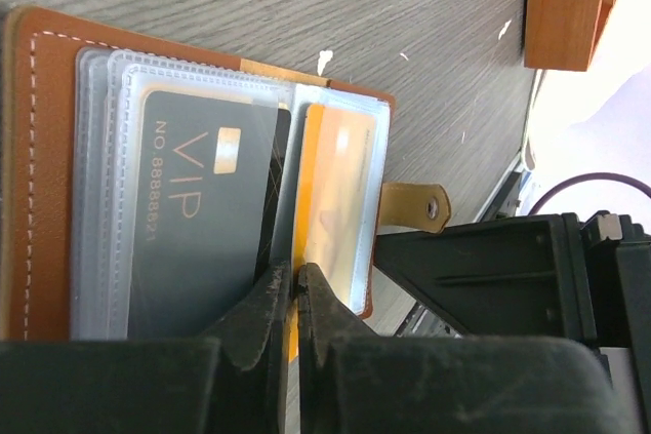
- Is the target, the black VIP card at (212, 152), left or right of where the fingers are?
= left
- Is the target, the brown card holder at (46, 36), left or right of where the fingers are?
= left
